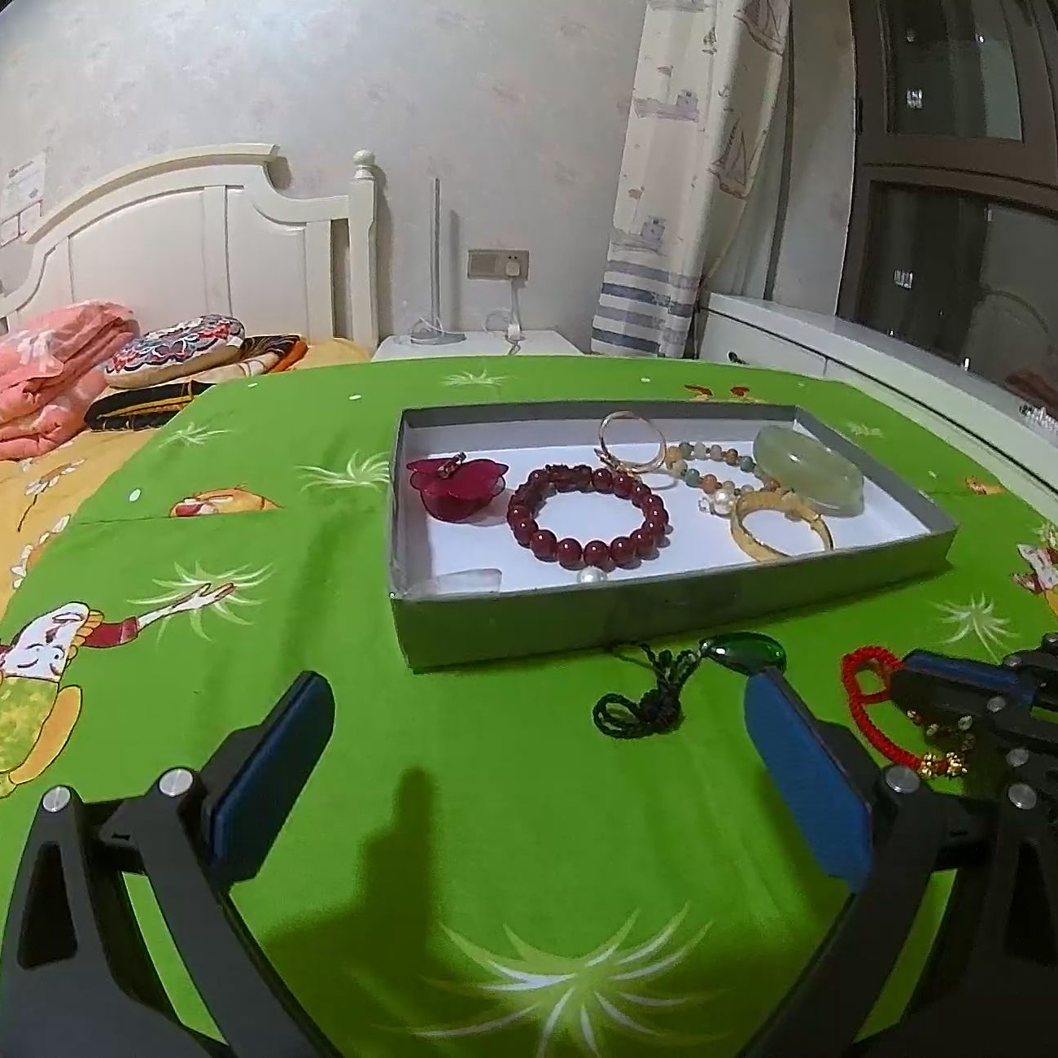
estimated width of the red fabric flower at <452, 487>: 3.9 centimetres
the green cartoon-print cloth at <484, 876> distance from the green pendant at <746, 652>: 12.2 centimetres
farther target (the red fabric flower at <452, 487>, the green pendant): the red fabric flower
